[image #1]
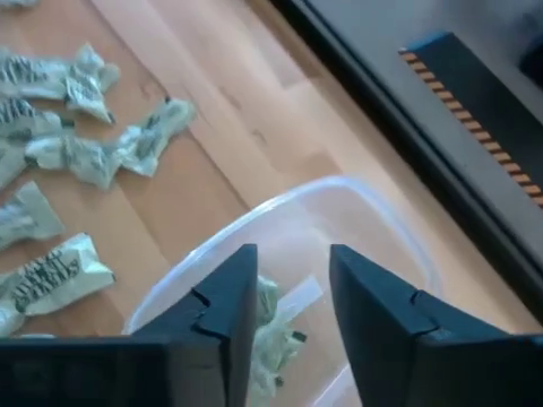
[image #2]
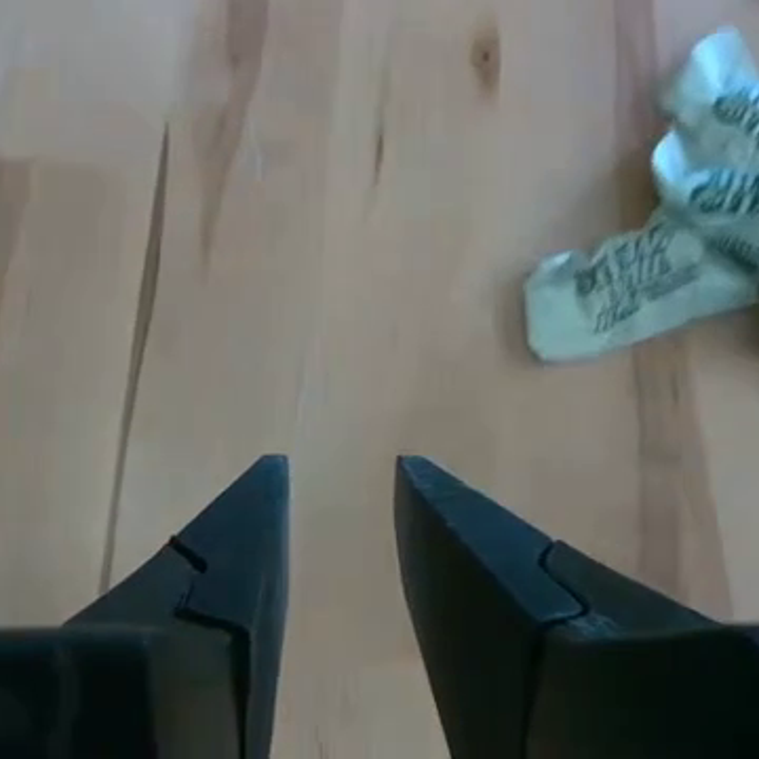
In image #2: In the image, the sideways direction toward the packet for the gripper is right.
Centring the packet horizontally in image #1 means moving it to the right.
